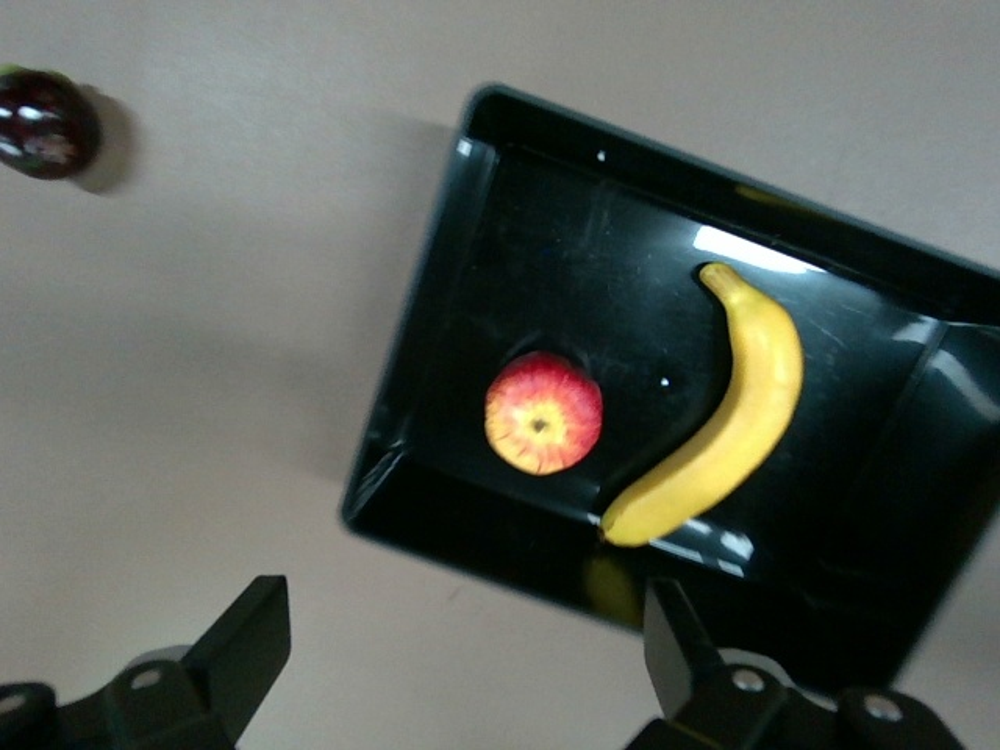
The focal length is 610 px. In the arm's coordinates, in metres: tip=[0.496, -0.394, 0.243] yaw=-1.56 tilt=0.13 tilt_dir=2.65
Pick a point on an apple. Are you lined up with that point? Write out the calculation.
Apple: at (542, 402)
Where the gripper would land: (507, 427)
Gap right in the image ~ 0.020 m
Gap up in the image ~ 0.015 m
Image right, in the arm's axes = (cos(yaw), sin(yaw)) = (cos(-1.56), sin(-1.56)) = (0.011, -1.000)
Image up, in the arm's axes = (-sin(yaw), cos(yaw)) = (1.000, 0.011)
Move = gap right * image right + gap up * image up = 0.020 * (0.011, -1.000) + 0.015 * (1.000, 0.011) = (0.015, -0.020) m
Target = tip + move = (0.496, -0.394) + (0.015, -0.020) = (0.511, -0.414) m
Length of the move = sqrt(0.015**2 + (-0.020)**2) = 0.025 m
Lined up (within 0.02 m)? 0.025 >= 0.02, so no
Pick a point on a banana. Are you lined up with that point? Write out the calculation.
Banana: at (752, 417)
Where the gripper would land: (507, 427)
Gap right in the image ~ 0.143 m
Gap up in the image ~ -0.002 m
Image right, in the arm's axes = (cos(yaw), sin(yaw)) = (cos(-1.56), sin(-1.56)) = (0.011, -1.000)
Image up, in the arm's axes = (-sin(yaw), cos(yaw)) = (1.000, 0.011)
Move = gap right * image right + gap up * image up = 0.143 * (0.011, -1.000) + (-0.002) * (1.000, 0.011) = (0.000, -0.143) m
Target = tip + move = (0.496, -0.394) + (0.000, -0.143) = (0.496, -0.537) m
Length of the move = sqrt(0.000**2 + (-0.143)**2) = 0.143 m
Lined up (within 0.02 m)? 0.143 >= 0.02, so no
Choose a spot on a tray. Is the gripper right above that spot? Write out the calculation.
Tray: at (574, 230)
Where the gripper would land: (507, 427)
Gap right in the image ~ 0.040 m
Gap up in the image ~ 0.109 m
Image right, in the arm's axes = (cos(yaw), sin(yaw)) = (cos(-1.56), sin(-1.56)) = (0.011, -1.000)
Image up, in the arm's axes = (-sin(yaw), cos(yaw)) = (1.000, 0.011)
Move = gap right * image right + gap up * image up = 0.040 * (0.011, -1.000) + 0.109 * (1.000, 0.011) = (0.109, -0.039) m
Target = tip + move = (0.496, -0.394) + (0.109, -0.039) = (0.605, -0.433) m
Length of the move = sqrt(0.109**2 + (-0.039)**2) = 0.116 m
Lined up (within 0.02 m)? 0.116 >= 0.02, so no
